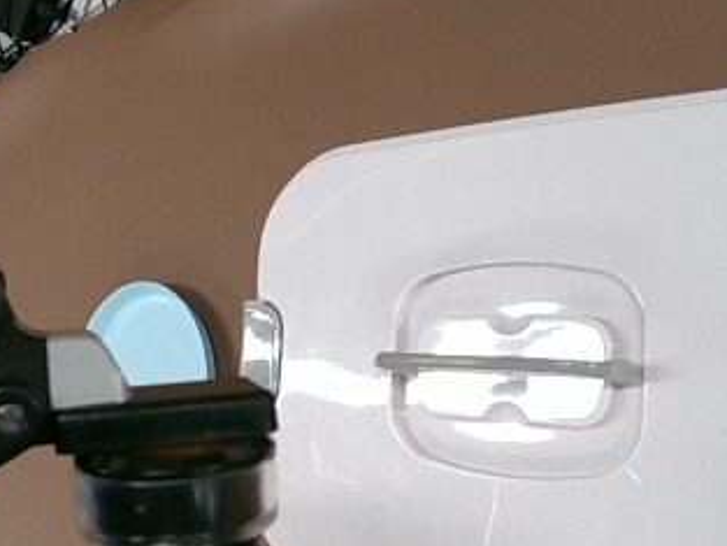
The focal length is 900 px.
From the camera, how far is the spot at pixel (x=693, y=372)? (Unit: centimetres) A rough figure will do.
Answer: Somewhere near 37 cm.
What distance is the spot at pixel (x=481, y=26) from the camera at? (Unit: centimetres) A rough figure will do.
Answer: 63 cm or so.
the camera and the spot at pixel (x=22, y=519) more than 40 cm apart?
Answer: yes
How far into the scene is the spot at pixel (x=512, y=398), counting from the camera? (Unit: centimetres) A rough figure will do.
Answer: Its depth is about 42 cm.
